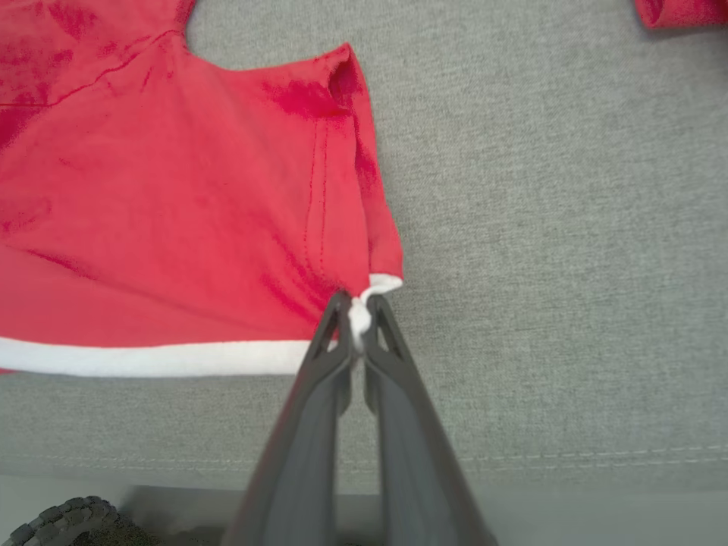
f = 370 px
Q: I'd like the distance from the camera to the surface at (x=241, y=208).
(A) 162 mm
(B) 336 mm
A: (A)
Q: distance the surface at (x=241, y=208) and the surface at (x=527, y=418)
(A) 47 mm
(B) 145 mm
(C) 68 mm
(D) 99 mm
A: (B)
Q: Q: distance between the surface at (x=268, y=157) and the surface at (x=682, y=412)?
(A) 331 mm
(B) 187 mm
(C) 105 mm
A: (B)
